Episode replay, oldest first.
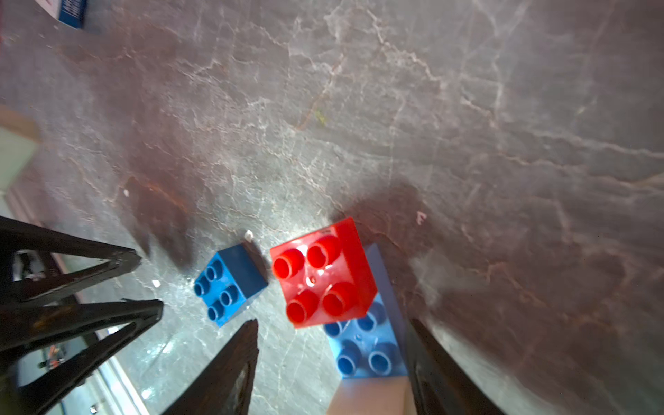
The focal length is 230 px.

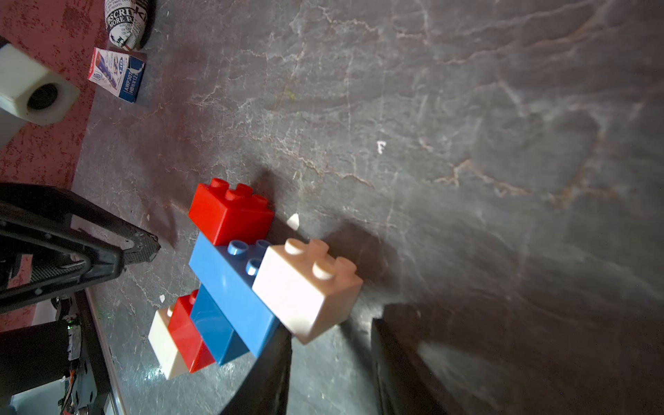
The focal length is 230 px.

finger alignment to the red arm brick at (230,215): 5 cm left and 3 cm up.
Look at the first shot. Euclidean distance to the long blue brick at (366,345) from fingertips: 2 cm.
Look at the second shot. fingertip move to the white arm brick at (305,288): 1 cm left, 3 cm up and 0 cm back.
